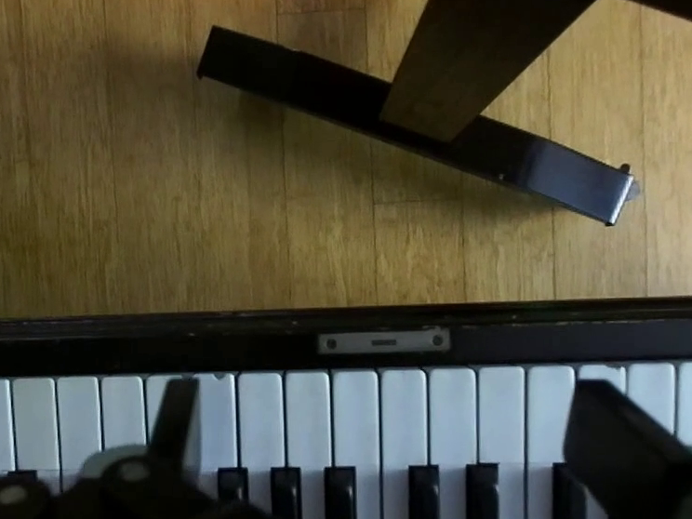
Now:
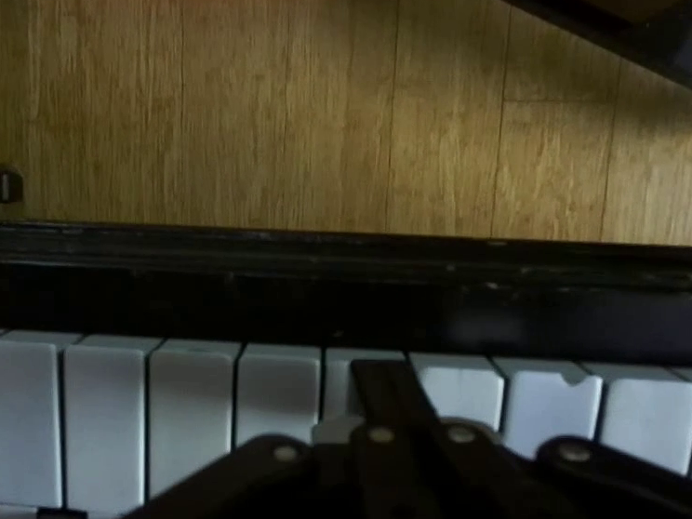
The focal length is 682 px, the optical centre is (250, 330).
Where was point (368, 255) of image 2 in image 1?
[136, 325]
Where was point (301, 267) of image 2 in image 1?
[96, 333]
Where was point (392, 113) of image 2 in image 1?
[286, 219]
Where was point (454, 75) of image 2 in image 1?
[332, 187]
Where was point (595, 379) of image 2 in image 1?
[232, 376]
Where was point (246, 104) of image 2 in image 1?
[168, 220]
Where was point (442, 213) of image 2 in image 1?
[335, 296]
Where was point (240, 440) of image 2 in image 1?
[62, 424]
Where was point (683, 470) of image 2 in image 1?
[282, 419]
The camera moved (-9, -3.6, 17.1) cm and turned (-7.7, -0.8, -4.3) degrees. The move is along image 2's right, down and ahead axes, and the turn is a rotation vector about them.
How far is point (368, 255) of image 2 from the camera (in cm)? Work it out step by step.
Same point in image 1: (136, 325)
Lens distortion: small
With the camera's turn undone = (136, 325) rotated by (7.7, 0.8, 4.3) degrees = (149, 225)
Shift in x = 149 - 368 = -219 px
Pixels from centre = 149 - 250 = -101 px
Depth = (focal length * move right - pixels from centre * move ahead) / shift = (682 * (-9) - (-101) * 17.1) / (-219) = (-6138 - (-1727.1)) / (-219) = -4410.9 / (-219) = 20.1 cm
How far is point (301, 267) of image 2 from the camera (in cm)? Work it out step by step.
Same point in image 1: (96, 333)
Lens distortion: small
With the camera's turn undone = (96, 333) rotated by (7.7, 0.8, 4.3) degrees = (108, 230)
Shift in x = 108 - 301 = -193 px
Pixels from centre = 108 - 250 = -142 px
Depth = (focal length * move right - pixels from centre * move ahead) / shift = (682 * (-9) - (-142) * 17.1) / (-193) = (-6138 - (-2428.2)) / (-193) = -3709.8 / (-193) = 19.2 cm
